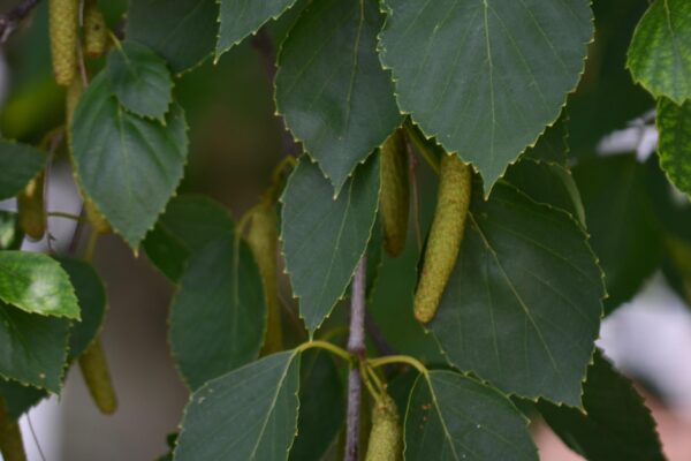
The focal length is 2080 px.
Q: Depth of the green leaf at pixel (522, 299) from the viewer?
A: Approx. 14.8 inches.
Q: Set the gripper width for the green leaf at pixel (522, 299): how wide is it?
A: Approx. 1.5 inches.
